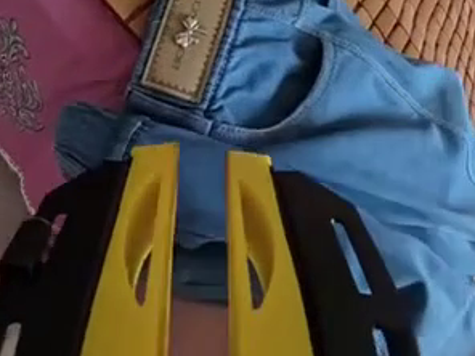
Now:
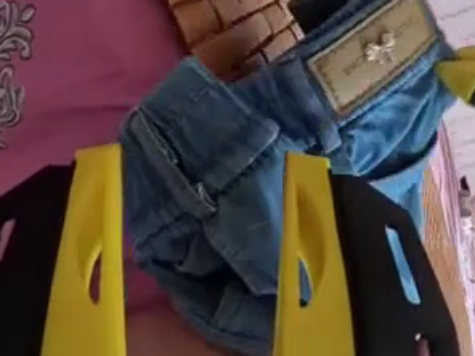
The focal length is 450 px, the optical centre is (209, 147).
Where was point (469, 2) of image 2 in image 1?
out of view
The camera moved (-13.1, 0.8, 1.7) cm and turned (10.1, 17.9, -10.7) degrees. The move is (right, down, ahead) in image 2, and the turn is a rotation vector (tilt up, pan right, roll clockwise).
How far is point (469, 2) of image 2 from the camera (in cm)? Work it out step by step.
Match in image 1: out of view, so can't triangulate
Estimated depth ≈ 208.5 cm
